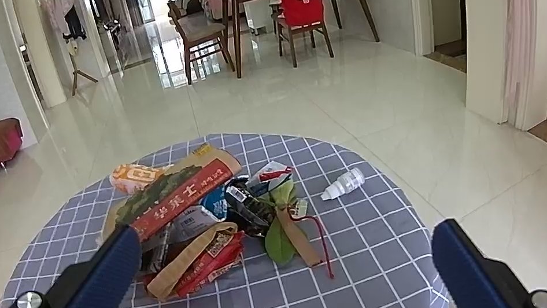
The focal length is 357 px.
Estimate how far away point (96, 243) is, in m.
0.415
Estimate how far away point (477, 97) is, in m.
1.818
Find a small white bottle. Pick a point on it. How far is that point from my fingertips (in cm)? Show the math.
Where the fingertips would meet: at (284, 218), depth ≈ 13.1 cm
Small white bottle: at (343, 185), depth ≈ 42.3 cm
Ahead = object depth - fingertip depth = 42.3 - 13.1 = 29.2 cm
Right of the fingertips ≈ 7.1 cm
Down from the fingertips ≈ 3.8 cm
Straight-line distance = sqrt(ahead^2 + right^2 + down^2) = sqrt(29.2^2 + 7.1^2 + 3.8^2) = 30.3 cm
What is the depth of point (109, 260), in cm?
8.6
